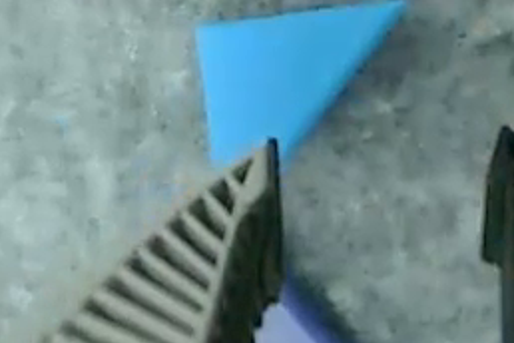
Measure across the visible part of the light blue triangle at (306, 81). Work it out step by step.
True size ≈ 1.8 cm
Edge pixels: (297, 12), (312, 127)
Apparent size = √((312 − 297)² + (127 − 12)²) = 116 px
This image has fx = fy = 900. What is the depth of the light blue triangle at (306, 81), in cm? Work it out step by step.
Distance = focal length × true size / apparent size = 900 × 1.8 / 116 = 14.0 cm
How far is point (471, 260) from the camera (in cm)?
15.3
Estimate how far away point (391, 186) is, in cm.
15.1
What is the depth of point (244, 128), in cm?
14.0
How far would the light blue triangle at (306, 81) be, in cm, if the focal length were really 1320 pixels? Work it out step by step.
Distance = focal length × true size / apparent size = 1320 × 1.8 / 116 = 20.5 cm
